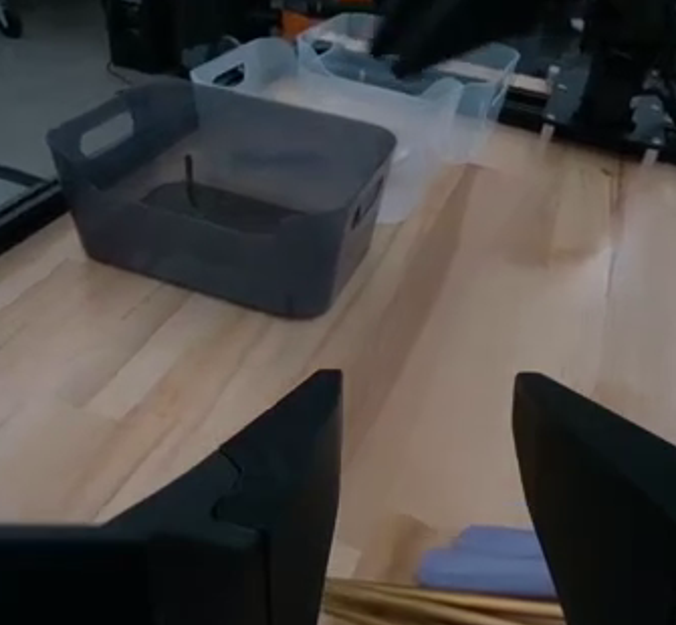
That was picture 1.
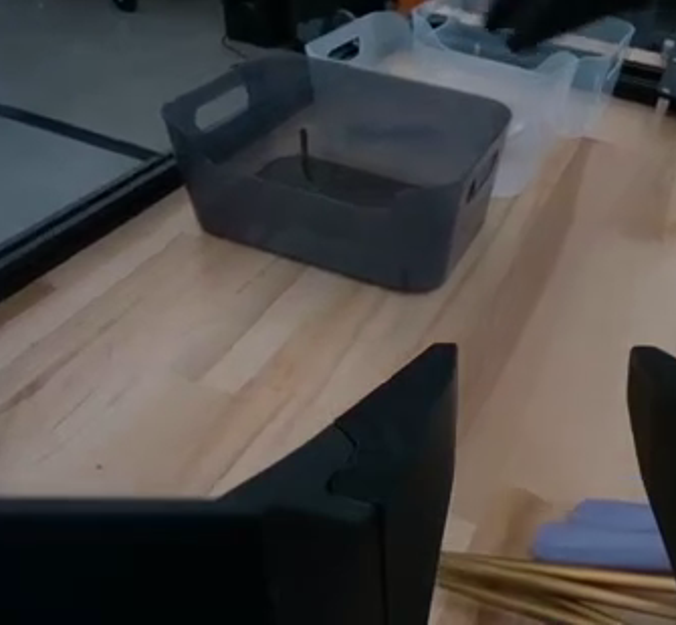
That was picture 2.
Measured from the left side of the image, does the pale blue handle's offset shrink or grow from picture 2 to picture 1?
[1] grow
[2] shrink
[2]
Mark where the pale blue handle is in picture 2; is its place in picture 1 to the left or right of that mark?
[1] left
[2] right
[1]
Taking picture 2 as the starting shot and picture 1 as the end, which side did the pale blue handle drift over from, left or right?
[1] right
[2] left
[1]
